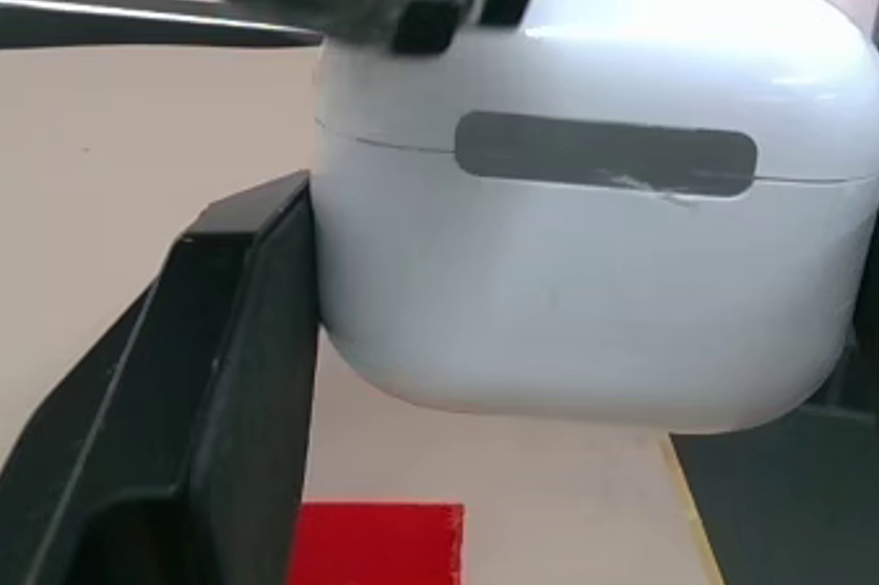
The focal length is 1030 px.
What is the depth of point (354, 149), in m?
0.087
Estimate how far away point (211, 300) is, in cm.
7.6
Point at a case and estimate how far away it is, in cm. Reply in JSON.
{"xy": [602, 217], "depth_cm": 8.5}
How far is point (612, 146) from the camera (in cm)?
8.3
